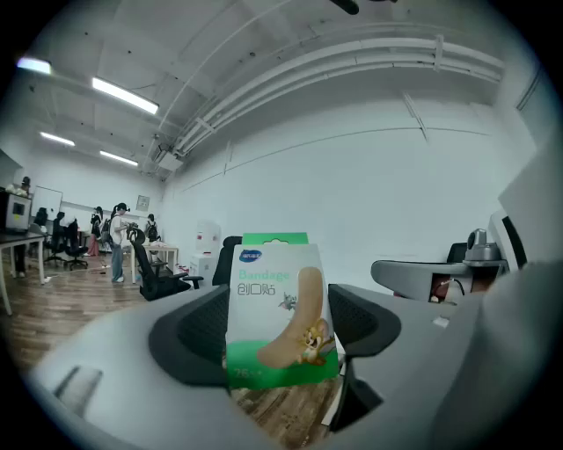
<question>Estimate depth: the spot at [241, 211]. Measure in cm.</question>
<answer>It's about 160.9 centimetres away.</answer>
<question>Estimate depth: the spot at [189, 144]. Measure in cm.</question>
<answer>It's about 206.3 centimetres away.</answer>
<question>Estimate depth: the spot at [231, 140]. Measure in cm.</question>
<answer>It's about 207.4 centimetres away.</answer>
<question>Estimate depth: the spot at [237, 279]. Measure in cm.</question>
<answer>It's about 9.2 centimetres away.</answer>
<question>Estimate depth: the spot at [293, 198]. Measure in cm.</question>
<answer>It's about 126.5 centimetres away.</answer>
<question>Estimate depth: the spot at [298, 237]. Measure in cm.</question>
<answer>It's about 11.5 centimetres away.</answer>
